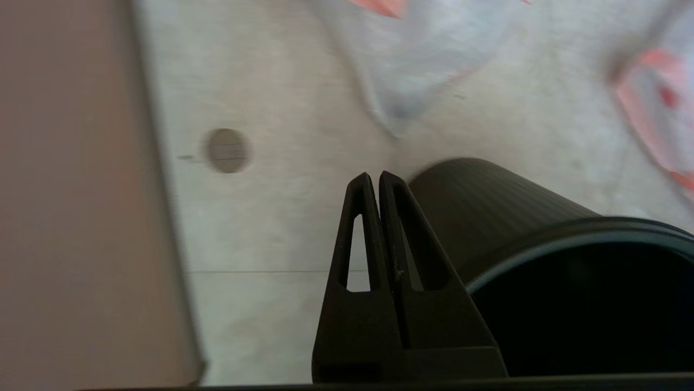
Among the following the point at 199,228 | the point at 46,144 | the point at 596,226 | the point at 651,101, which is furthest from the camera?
the point at 199,228

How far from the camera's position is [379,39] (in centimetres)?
39.5

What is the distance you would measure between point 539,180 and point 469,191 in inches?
9.38

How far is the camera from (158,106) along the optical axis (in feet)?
1.519

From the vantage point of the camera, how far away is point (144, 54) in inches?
17.09

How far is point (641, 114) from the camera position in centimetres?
42.9

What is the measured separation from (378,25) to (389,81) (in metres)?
0.062

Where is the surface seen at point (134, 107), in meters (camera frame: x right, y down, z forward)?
(-0.250, -0.110, 0.413)

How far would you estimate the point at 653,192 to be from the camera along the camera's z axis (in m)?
0.495

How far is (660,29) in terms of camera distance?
0.414 m

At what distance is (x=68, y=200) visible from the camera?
1.124 ft

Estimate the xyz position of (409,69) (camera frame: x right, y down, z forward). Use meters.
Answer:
(0.073, -0.150, 0.405)

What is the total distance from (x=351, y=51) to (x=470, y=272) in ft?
1.038

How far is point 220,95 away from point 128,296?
26.9 cm

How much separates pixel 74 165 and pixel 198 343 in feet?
1.098

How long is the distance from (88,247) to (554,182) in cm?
57.4

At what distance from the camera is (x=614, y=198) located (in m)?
0.498

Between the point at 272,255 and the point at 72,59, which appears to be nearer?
the point at 72,59

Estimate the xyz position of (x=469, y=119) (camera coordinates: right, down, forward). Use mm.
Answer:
(159, -104, 454)

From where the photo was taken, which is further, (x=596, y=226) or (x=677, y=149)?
(x=677, y=149)

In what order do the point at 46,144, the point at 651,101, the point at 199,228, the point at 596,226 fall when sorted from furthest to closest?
the point at 199,228, the point at 651,101, the point at 46,144, the point at 596,226

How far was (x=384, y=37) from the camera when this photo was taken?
0.393 meters
